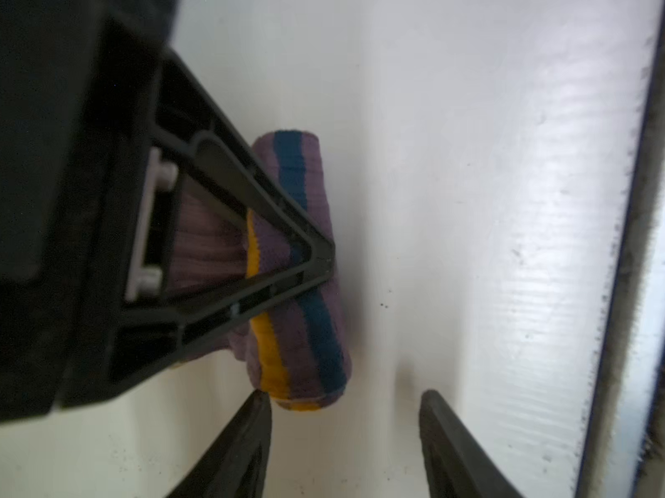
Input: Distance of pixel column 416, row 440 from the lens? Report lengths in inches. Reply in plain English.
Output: The camera sees pixel column 416, row 440 at a depth of 4.9 inches.
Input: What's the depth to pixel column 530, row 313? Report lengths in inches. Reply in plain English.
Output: Pixel column 530, row 313 sits 4.0 inches from the camera.
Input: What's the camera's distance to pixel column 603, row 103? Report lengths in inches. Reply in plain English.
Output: The camera depth at pixel column 603, row 103 is 3.3 inches.
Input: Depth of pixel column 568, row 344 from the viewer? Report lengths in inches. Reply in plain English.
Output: The distance from the camera to pixel column 568, row 344 comes out to 3.8 inches.
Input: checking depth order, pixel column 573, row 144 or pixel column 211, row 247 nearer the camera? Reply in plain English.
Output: In this photo, of pixel column 573, row 144 and pixel column 211, row 247, the one closer to the camera is pixel column 573, row 144.
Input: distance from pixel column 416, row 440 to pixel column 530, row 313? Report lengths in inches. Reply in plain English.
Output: Measured point to point, pixel column 416, row 440 and pixel column 530, row 313 are 2.9 inches apart.
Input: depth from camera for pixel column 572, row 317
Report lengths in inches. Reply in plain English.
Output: Pixel column 572, row 317 is at a depth of 3.8 inches.
